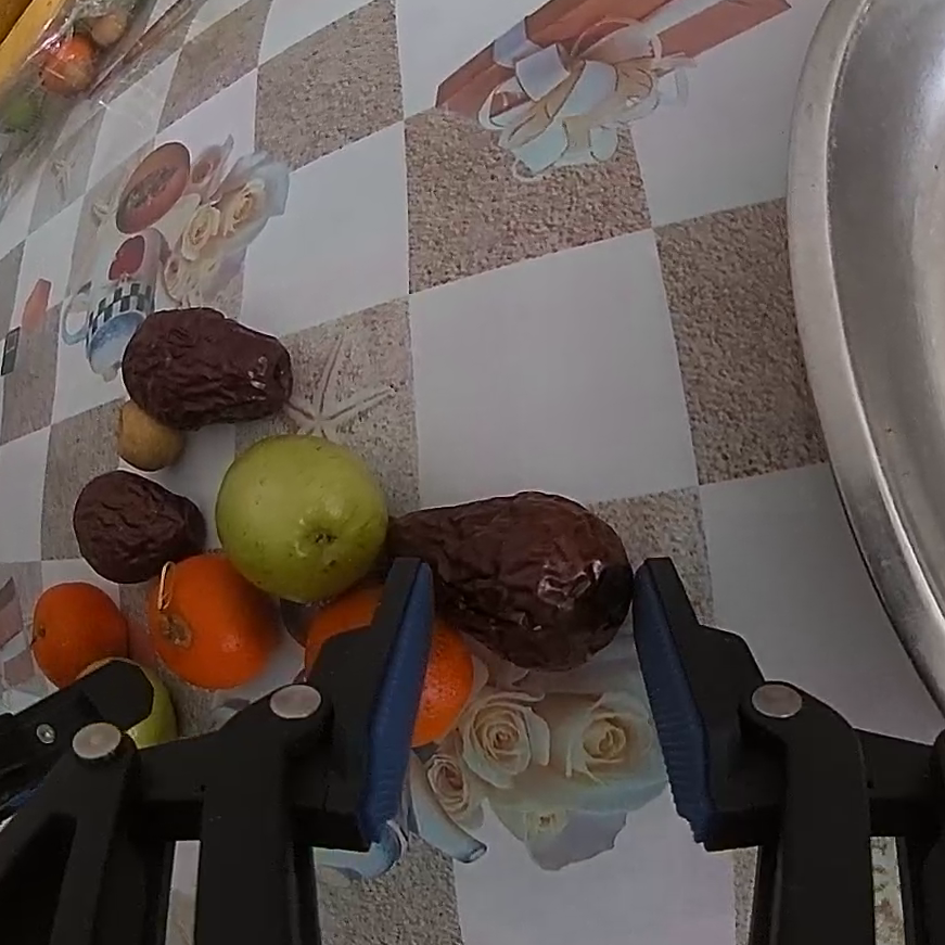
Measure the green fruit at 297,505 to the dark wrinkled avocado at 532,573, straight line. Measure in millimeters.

53

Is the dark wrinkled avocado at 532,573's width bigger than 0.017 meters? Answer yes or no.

yes

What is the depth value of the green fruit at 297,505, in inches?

5.3

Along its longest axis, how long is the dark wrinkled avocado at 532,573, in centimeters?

4.4

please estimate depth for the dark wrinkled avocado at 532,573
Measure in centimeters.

11.5

